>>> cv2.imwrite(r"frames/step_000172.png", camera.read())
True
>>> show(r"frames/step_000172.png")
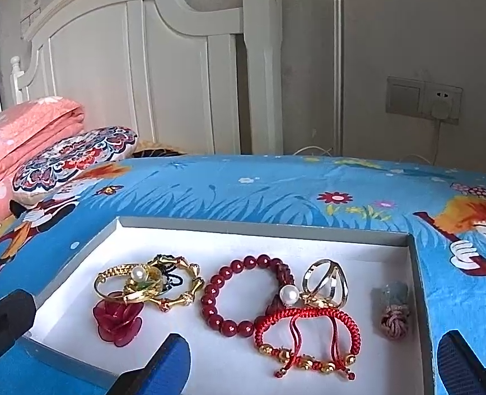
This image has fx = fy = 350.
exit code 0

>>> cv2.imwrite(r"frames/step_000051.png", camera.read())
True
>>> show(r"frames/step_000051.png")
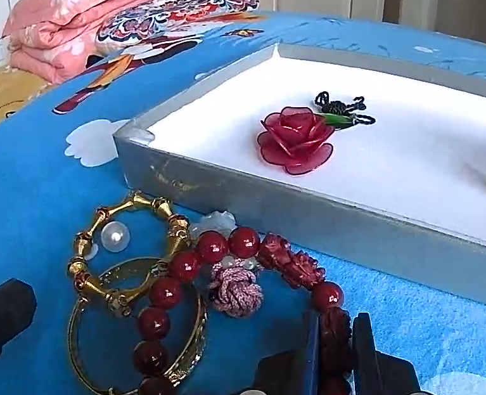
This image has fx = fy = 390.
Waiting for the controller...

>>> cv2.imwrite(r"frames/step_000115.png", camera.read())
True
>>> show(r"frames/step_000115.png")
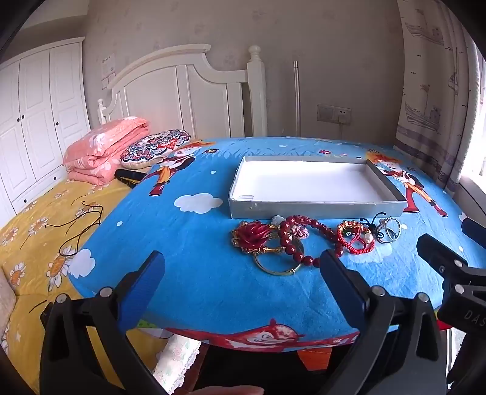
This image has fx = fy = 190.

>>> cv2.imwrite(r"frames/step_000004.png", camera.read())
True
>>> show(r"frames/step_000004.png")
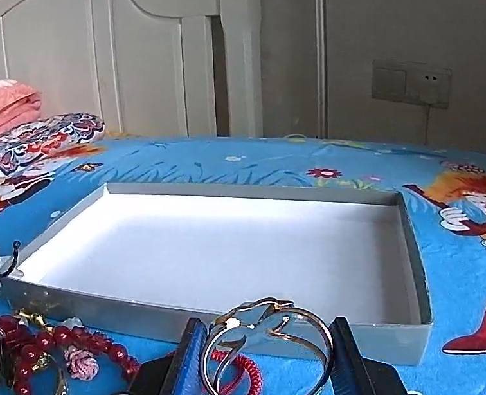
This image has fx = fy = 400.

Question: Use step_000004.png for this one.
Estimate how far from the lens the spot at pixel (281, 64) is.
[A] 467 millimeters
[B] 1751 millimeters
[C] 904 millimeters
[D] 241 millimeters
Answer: C

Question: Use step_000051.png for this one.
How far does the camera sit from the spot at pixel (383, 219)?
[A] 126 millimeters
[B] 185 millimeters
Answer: A

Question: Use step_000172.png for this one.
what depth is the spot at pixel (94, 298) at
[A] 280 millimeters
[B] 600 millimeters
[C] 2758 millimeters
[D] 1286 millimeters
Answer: A

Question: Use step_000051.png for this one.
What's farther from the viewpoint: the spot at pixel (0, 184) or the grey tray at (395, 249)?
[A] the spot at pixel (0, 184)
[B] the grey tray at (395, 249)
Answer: A

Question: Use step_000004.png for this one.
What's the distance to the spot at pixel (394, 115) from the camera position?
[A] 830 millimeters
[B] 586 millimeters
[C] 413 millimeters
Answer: A

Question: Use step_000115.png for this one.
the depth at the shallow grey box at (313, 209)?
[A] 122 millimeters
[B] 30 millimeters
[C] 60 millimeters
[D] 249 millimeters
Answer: D

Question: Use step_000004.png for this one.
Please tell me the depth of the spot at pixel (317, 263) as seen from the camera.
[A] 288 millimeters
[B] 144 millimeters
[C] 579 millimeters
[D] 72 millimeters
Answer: A

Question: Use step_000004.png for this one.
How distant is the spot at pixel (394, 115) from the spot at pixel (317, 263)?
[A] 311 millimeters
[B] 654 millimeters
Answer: B

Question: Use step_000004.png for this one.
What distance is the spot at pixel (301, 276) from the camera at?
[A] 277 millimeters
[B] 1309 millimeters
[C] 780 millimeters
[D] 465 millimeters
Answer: A

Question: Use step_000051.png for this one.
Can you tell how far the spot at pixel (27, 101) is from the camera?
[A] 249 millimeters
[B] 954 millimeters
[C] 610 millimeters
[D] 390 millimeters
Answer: B

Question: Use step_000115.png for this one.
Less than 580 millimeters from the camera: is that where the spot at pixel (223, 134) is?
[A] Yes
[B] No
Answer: B

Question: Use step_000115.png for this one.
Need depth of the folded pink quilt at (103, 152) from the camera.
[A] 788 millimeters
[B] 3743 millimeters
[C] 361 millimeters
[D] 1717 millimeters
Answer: A

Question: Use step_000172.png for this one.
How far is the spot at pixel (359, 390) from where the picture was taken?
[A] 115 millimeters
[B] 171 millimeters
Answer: B

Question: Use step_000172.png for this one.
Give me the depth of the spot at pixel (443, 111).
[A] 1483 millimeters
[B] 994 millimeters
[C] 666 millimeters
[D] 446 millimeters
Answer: C

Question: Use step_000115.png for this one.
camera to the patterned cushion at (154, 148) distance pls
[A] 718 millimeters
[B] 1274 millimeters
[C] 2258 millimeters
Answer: A

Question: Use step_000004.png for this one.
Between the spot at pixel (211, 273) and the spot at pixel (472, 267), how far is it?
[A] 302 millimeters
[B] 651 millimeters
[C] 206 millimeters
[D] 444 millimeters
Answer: C

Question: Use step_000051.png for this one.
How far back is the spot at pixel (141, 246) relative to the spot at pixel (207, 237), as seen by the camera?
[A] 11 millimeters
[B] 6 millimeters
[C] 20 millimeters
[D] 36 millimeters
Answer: D

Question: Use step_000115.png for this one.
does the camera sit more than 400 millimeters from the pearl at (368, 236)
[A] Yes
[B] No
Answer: B

